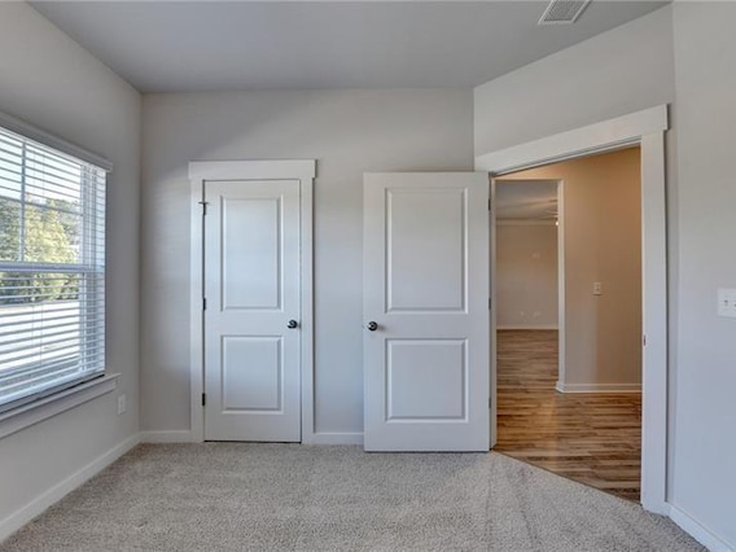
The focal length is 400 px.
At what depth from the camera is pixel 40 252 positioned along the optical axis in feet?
6.73

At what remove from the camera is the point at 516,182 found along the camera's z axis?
16.5 feet

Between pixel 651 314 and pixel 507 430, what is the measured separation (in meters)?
1.53

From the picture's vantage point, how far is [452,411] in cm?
275

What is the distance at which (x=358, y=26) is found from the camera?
214 cm

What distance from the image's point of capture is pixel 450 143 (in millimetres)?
2885

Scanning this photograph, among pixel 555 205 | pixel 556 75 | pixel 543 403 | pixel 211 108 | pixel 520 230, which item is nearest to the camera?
pixel 556 75

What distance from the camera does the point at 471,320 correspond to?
2.74 metres

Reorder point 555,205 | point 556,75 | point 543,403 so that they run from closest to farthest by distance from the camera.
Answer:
point 556,75 → point 543,403 → point 555,205

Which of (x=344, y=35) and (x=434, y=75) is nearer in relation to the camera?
(x=344, y=35)

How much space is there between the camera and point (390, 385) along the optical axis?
2759 mm

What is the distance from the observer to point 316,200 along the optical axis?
9.51ft

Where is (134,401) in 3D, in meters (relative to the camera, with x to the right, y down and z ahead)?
(-1.69, 0.90, 2.84)

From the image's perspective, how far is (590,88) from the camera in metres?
2.34

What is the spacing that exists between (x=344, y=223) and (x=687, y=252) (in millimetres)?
1992

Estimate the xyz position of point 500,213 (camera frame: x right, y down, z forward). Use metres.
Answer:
(2.61, -1.24, 7.83)

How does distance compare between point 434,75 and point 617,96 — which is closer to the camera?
point 617,96

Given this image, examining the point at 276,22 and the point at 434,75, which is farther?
the point at 434,75

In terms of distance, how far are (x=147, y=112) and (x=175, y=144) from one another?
321mm

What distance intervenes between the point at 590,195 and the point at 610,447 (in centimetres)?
254

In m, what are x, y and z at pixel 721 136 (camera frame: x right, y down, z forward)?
(1.57, -0.62, 1.79)

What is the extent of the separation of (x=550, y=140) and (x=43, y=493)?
3.48 metres

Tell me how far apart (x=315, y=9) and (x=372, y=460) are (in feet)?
8.72
